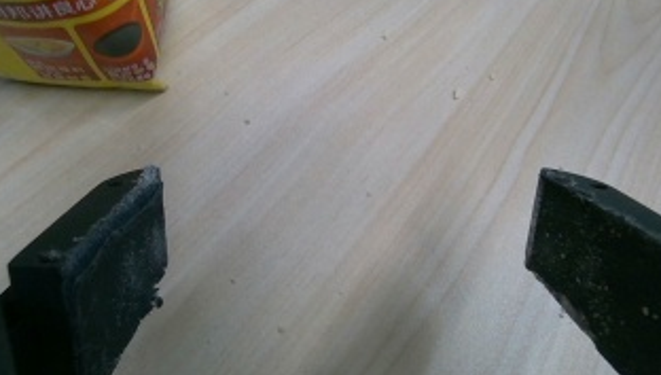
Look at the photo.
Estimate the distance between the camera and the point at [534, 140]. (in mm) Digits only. 158
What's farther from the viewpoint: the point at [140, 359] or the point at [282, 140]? point at [282, 140]
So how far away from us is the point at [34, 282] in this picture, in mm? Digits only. 60
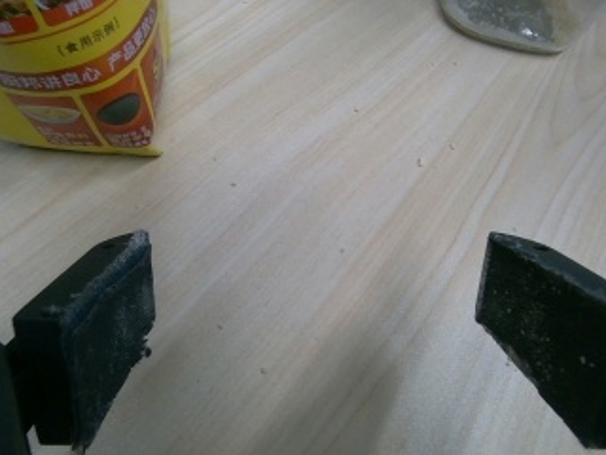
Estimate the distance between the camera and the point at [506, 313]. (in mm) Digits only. 78
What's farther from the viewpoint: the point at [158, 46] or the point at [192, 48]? point at [192, 48]
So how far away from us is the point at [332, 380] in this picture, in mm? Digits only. 115
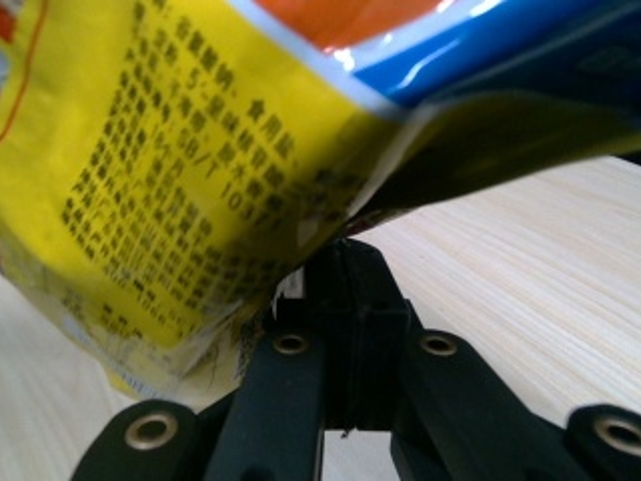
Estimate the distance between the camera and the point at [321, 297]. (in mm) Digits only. 82
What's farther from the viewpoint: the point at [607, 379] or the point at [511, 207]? point at [511, 207]
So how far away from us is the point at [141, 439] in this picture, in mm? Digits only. 55
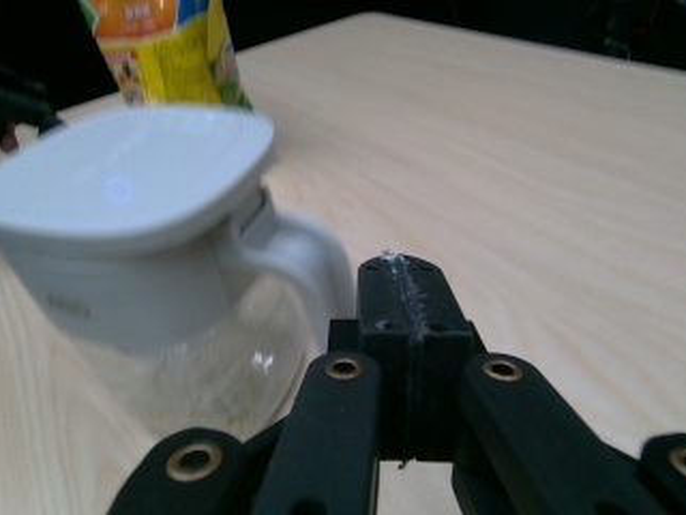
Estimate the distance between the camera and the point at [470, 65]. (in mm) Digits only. 483
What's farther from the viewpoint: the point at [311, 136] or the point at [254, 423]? point at [311, 136]
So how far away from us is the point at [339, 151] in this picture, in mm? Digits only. 372
